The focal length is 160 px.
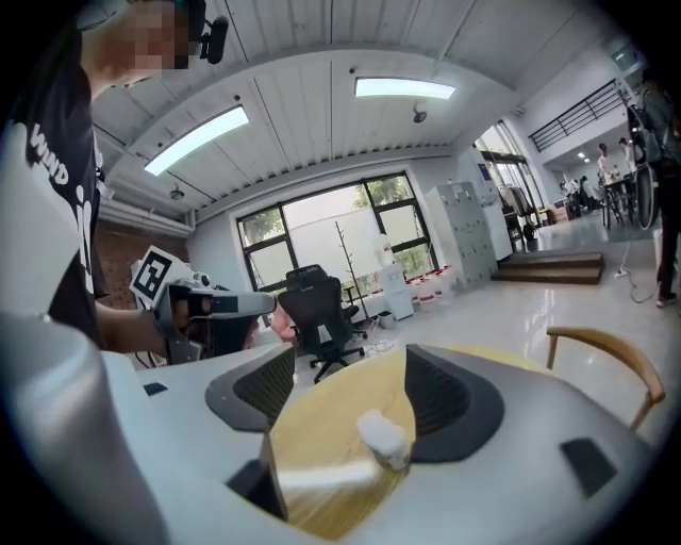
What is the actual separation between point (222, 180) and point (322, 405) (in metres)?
3.079

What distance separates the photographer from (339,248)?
2.926 meters

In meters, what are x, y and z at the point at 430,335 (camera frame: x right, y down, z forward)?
(0.964, 0.782, 1.617)

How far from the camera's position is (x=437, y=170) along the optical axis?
2.755m

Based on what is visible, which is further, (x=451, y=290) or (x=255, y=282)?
(x=255, y=282)

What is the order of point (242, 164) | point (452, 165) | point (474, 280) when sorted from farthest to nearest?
point (452, 165), point (474, 280), point (242, 164)

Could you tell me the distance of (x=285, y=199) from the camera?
285.2 cm

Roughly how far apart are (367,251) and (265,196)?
214.3 cm

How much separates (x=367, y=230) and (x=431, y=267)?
1.519m

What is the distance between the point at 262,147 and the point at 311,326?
2.347 m

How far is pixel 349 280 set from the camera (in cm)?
291.1

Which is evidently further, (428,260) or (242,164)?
(428,260)

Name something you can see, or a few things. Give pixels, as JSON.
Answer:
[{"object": "container", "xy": [383, 438]}]

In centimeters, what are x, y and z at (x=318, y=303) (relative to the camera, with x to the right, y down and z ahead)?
(-21.7, 29.9, 126.8)

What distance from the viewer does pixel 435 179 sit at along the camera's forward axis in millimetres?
2745

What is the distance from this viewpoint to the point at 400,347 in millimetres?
1612

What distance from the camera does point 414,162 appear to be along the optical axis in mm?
2750

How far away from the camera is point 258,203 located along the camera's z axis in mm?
2627
